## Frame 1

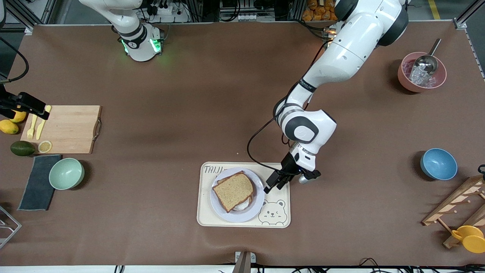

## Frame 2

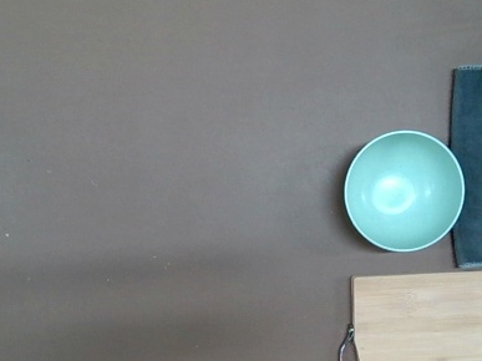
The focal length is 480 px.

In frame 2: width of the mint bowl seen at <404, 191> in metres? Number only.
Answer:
0.133
